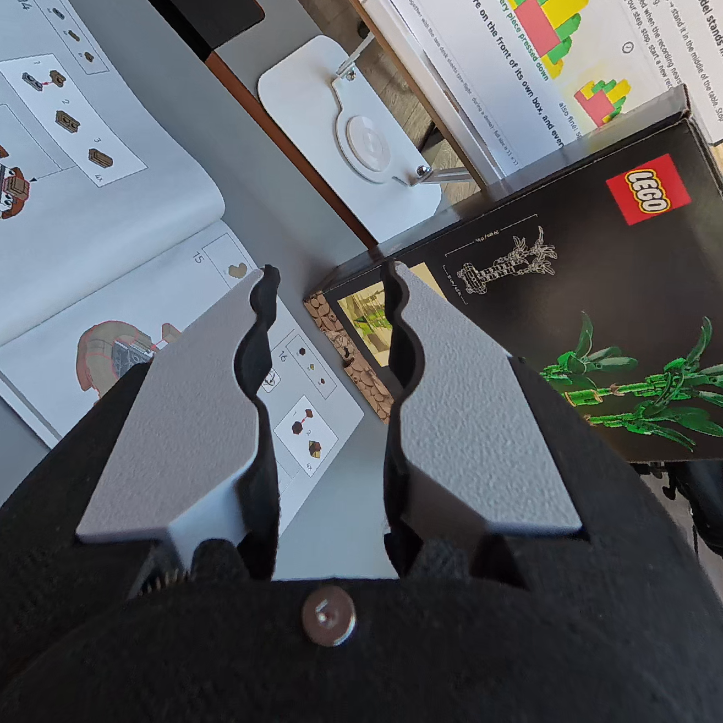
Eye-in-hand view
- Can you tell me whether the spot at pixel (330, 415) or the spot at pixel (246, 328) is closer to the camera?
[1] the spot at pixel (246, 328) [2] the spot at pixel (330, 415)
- 1
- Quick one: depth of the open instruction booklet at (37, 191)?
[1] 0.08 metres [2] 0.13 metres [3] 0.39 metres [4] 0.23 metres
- 4
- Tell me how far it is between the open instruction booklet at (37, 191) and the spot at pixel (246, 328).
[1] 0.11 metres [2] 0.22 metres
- 2
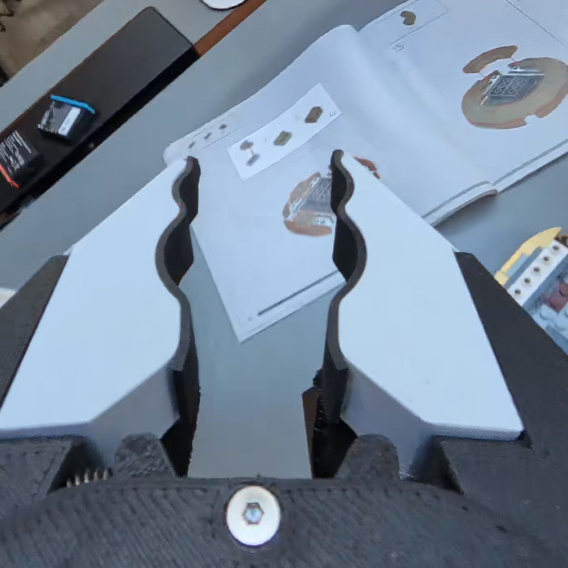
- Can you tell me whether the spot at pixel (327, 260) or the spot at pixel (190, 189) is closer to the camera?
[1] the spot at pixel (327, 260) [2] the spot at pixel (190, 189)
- 2
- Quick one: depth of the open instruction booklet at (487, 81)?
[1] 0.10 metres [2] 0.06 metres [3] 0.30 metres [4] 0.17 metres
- 3
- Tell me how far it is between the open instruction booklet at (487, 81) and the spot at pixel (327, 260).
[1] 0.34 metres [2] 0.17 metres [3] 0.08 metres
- 2
